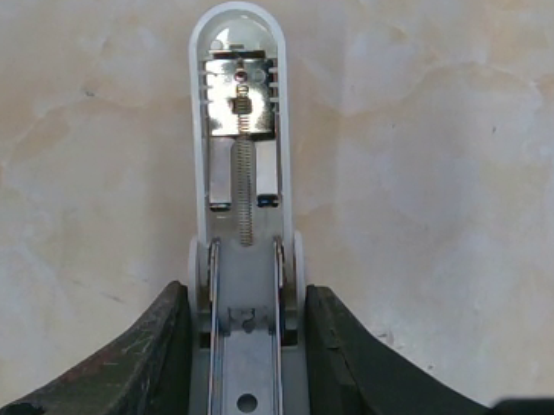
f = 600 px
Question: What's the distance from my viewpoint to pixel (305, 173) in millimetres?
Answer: 165

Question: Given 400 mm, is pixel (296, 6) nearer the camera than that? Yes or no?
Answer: Yes

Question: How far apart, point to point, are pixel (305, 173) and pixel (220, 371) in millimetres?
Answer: 60

